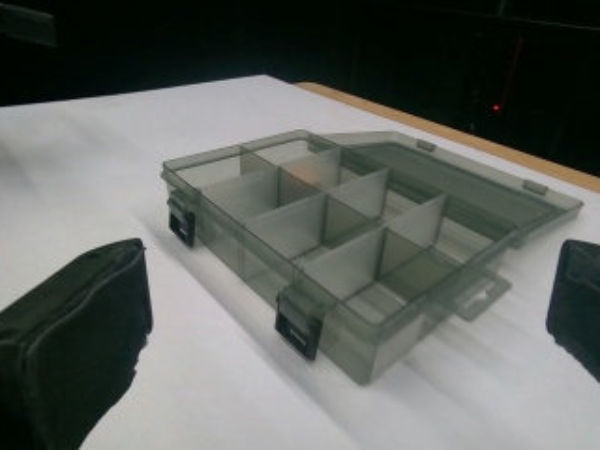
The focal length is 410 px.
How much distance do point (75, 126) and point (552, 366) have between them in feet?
1.578

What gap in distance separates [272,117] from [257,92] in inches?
4.42

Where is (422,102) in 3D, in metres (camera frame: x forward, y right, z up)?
(1.512, 0.461, 0.461)

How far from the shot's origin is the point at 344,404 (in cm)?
17.8

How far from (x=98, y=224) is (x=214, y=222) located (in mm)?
102

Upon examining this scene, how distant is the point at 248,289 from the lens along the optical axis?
0.238 meters

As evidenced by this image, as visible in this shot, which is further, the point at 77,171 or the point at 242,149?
the point at 77,171

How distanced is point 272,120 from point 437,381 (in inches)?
14.90

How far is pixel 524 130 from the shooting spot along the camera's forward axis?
5.130 feet

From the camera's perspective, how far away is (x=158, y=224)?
0.963 ft

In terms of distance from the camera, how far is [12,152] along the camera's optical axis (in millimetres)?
382

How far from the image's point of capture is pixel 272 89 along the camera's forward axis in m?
0.627

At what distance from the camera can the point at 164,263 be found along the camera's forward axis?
0.255m

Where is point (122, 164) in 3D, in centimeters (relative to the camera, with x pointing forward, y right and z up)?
(37.4, -16.1, 5.5)

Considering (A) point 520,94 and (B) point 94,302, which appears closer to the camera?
(B) point 94,302

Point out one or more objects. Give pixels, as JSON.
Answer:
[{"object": "box", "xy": [338, 244]}]

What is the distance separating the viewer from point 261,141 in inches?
13.00

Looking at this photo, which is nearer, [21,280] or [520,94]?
[21,280]
